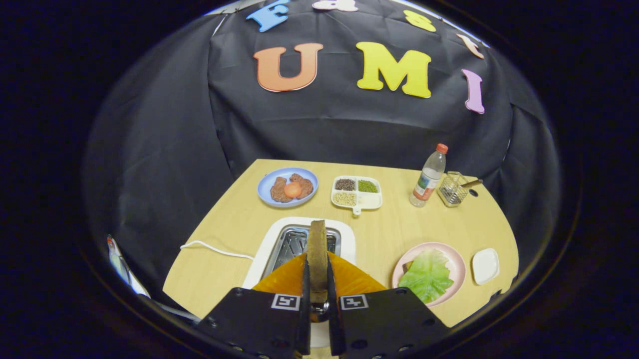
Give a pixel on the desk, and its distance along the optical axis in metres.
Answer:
(239, 220), 0.394 metres

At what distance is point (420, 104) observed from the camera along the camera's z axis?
0.579 metres

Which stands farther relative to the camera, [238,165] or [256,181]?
[238,165]

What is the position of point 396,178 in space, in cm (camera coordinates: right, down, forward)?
(29.7, -1.7, 61.3)

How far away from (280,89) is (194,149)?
0.502 m

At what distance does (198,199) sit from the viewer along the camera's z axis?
602 millimetres

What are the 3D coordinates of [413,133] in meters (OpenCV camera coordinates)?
(0.439, -0.278, 0.672)

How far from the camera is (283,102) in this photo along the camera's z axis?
63.0 cm

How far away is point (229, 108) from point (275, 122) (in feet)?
0.880

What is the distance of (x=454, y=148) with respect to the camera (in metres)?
0.674

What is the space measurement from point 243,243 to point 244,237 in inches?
0.82

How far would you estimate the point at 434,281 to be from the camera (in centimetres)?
19.9

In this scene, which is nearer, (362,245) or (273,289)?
(273,289)

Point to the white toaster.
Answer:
(265,249)

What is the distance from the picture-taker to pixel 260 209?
442 millimetres

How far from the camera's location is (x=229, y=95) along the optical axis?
0.555 m

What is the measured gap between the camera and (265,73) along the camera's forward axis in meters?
0.528

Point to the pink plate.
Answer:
(457, 262)

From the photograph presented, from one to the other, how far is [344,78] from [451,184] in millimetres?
650

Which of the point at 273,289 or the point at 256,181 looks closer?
the point at 273,289
